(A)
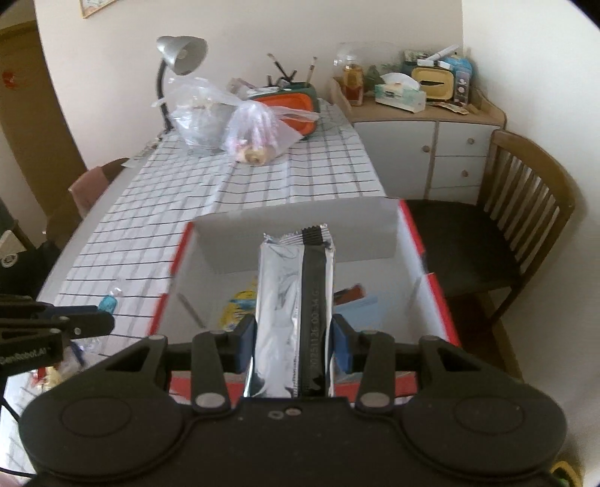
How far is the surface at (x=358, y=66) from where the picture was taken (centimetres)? 74.2 centimetres.
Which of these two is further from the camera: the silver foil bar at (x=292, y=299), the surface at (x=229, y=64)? The surface at (x=229, y=64).
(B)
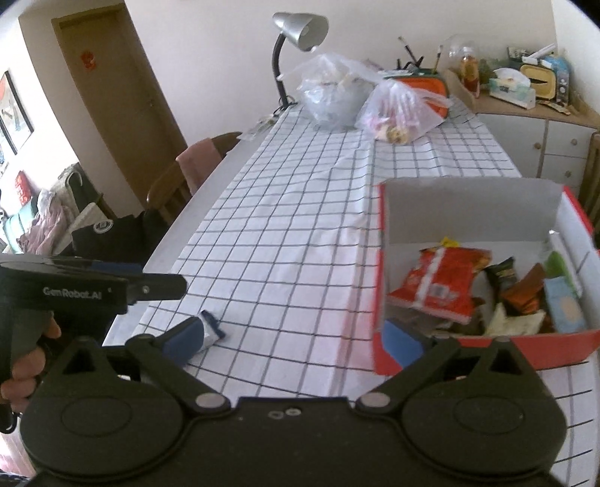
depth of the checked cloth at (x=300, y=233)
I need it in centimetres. 47.0 centimetres.
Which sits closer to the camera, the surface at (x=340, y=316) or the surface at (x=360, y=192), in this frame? The surface at (x=340, y=316).
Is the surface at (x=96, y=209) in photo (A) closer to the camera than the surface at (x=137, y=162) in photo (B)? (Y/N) Y.
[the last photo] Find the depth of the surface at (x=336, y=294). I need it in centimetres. 36.4 centimetres.
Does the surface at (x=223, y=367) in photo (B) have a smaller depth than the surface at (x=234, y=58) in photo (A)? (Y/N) Y.
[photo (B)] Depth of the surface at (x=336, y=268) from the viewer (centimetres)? 39.4 centimetres.
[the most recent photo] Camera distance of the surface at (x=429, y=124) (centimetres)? 53.9 centimetres.
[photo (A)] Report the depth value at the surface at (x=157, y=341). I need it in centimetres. 8.2 centimetres.
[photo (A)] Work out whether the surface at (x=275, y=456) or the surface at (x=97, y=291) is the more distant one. The surface at (x=97, y=291).
